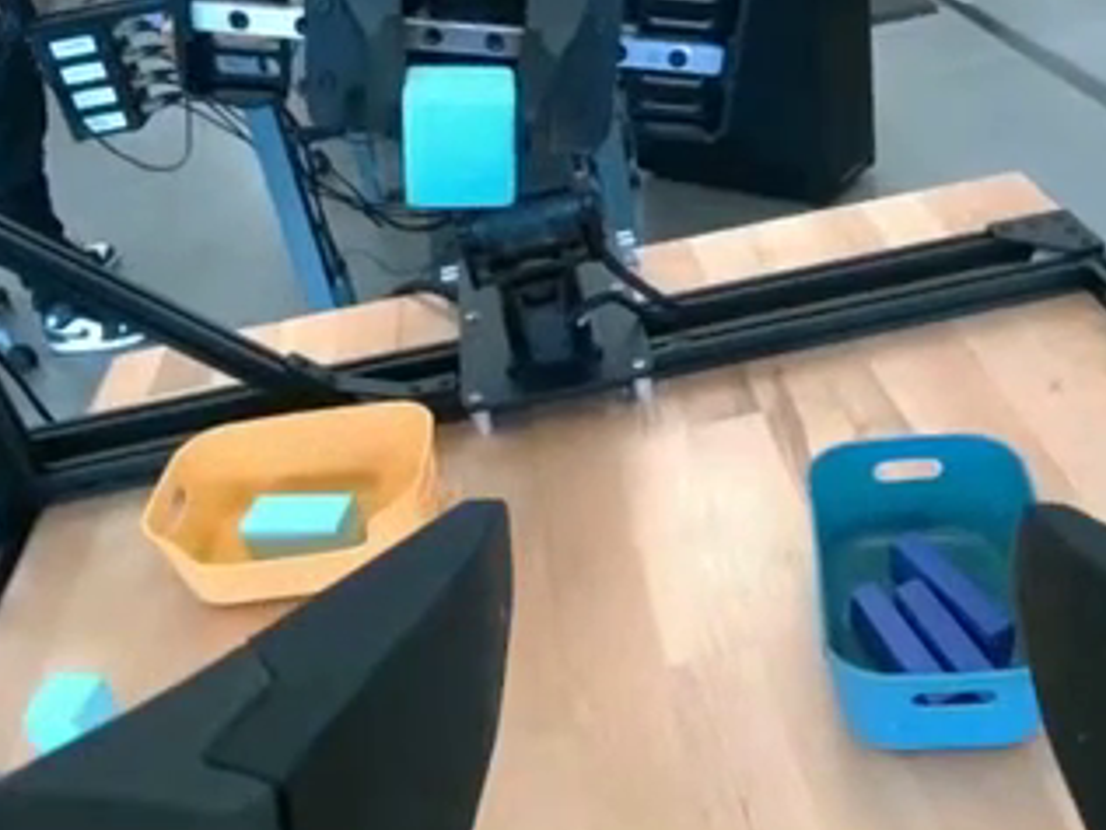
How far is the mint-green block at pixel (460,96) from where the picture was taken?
31.3 centimetres
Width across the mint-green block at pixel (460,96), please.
3.1 centimetres
